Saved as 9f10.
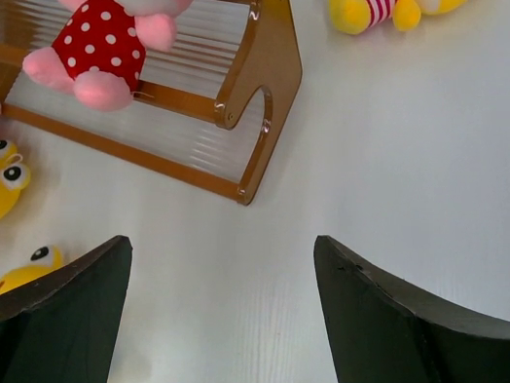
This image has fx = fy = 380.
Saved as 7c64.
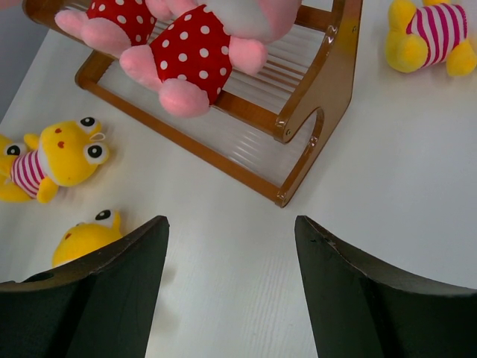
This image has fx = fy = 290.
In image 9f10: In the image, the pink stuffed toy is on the left.
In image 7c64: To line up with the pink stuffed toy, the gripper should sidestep left.
